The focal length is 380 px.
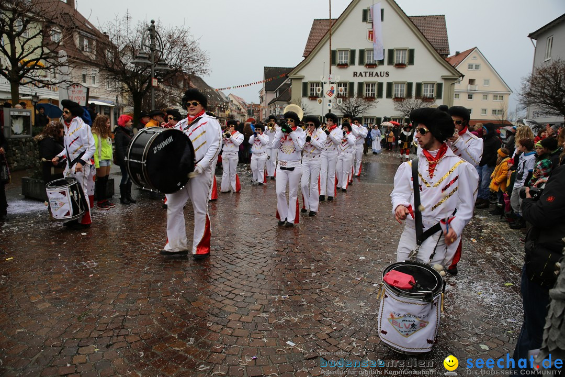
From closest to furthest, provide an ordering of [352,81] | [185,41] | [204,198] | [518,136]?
[204,198] → [518,136] → [185,41] → [352,81]

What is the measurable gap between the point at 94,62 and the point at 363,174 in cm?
1993

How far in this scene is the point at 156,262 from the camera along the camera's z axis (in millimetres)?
5441

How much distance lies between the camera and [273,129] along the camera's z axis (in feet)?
45.3

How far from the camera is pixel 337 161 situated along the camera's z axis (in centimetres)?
1154

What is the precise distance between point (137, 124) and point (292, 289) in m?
21.5

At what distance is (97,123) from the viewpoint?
866 centimetres

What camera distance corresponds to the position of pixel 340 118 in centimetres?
4050

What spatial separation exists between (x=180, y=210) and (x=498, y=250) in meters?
5.37

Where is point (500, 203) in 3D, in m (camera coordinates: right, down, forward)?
(5.26, 0.37, 9.16)

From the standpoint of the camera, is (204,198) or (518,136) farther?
(518,136)

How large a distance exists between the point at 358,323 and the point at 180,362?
1794 mm

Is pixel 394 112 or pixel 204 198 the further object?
pixel 394 112

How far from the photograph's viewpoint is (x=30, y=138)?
13.8 m

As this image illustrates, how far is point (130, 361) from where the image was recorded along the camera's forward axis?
10.5 feet

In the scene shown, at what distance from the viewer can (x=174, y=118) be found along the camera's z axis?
30.9 ft

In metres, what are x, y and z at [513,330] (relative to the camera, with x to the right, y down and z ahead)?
(2.37, 1.45, 3.89)

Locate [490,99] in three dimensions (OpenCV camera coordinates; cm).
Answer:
(3609, -1544, 6588)

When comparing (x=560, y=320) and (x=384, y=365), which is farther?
(x=384, y=365)

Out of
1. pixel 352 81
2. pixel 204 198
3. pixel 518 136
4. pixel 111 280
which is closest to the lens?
pixel 111 280

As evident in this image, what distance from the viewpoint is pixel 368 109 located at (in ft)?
137

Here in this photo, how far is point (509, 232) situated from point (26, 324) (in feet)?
27.0

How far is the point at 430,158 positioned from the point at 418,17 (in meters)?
52.0
